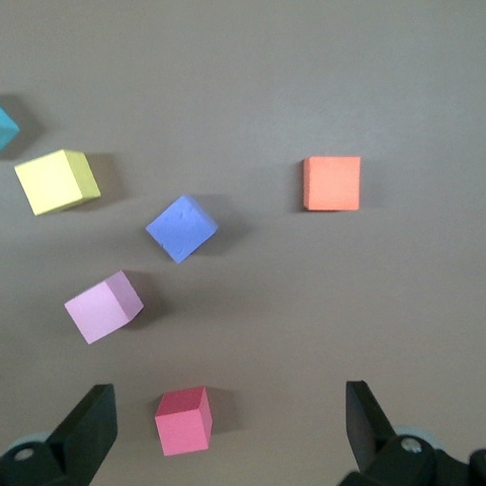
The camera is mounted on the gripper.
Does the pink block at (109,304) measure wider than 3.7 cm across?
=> Yes.
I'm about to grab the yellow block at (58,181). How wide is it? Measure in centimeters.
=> Approximately 8.0 cm.
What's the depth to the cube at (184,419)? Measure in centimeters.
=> Approximately 50.9 cm.
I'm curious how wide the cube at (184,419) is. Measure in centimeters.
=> Approximately 7.3 cm.
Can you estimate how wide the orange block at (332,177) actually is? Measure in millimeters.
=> Approximately 65 mm.
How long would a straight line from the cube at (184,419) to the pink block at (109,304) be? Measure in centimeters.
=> Approximately 18.0 cm.
